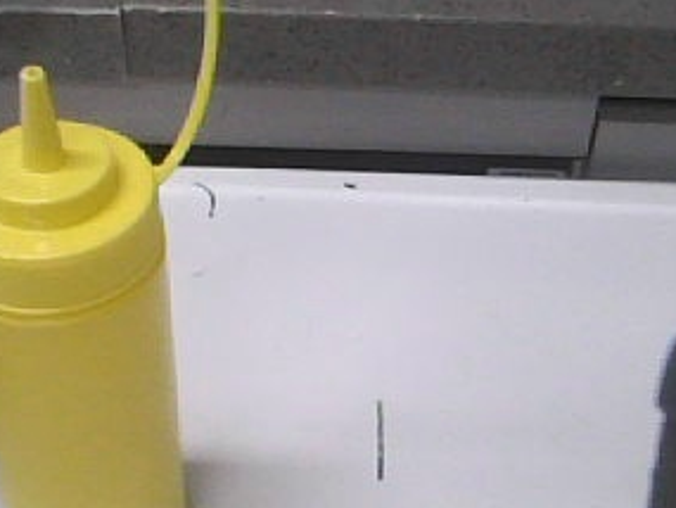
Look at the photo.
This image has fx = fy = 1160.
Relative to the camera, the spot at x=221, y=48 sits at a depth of 52.9cm.
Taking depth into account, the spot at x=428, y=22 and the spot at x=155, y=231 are 23.8cm apart.
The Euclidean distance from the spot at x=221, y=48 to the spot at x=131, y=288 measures 23.7cm.
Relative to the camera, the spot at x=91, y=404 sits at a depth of 33.3cm.
